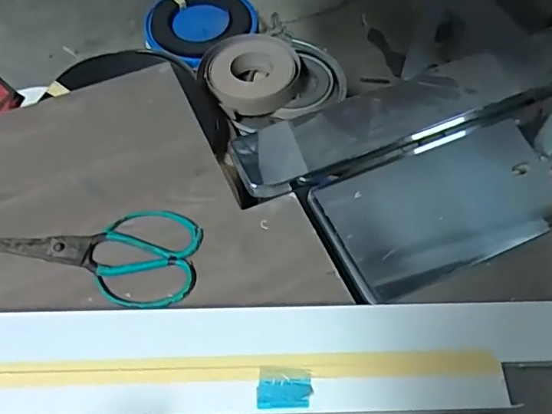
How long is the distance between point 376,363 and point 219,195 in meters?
0.216

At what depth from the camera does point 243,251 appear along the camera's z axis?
0.495 m

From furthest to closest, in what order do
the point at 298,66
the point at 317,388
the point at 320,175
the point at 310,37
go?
1. the point at 310,37
2. the point at 298,66
3. the point at 320,175
4. the point at 317,388

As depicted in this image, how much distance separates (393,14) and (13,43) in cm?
139.4

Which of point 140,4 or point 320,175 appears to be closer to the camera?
point 320,175

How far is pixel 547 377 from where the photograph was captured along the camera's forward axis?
43.6 centimetres

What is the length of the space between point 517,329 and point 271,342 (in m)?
0.207

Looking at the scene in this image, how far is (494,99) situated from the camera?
1.823ft

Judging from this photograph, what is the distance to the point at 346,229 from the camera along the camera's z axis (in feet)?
2.417

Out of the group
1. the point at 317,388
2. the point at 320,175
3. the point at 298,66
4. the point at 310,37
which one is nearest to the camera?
the point at 317,388

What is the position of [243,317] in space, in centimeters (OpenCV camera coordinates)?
(-2.7, 9.0, 44.1)

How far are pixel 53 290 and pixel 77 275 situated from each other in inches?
0.98

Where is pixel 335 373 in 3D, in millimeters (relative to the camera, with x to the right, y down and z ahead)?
(46, 130, 419)

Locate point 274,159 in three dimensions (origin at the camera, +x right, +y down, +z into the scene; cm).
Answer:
(-0.1, -4.6, 52.4)

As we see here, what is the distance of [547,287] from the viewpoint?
47.7cm

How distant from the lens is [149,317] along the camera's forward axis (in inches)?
17.39

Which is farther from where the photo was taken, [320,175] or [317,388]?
[320,175]

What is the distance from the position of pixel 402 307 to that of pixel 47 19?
1.896 metres

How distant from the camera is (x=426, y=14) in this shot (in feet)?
4.495

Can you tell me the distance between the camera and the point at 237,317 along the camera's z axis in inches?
17.32

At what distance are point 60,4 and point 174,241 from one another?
181.5cm

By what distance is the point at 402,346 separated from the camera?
43.7cm

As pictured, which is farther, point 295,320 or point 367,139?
point 367,139
